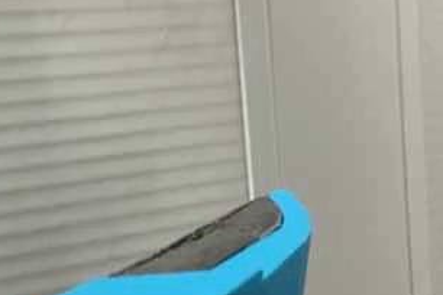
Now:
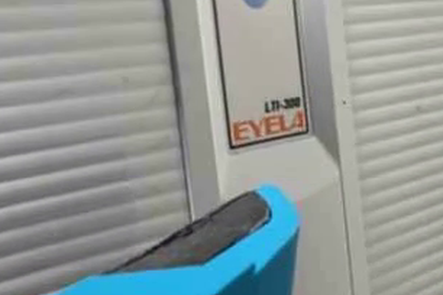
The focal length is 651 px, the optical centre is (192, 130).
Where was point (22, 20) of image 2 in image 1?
out of view
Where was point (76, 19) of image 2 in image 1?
out of view
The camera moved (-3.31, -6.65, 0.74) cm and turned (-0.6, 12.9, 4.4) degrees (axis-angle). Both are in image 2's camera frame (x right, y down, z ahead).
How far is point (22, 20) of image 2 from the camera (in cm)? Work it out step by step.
Same point in image 1: out of view, so can't triangulate
Estimated depth ≈ 14.7 cm
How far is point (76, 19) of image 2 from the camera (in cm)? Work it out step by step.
Same point in image 1: out of view, so can't triangulate
Estimated depth ≈ 15.3 cm
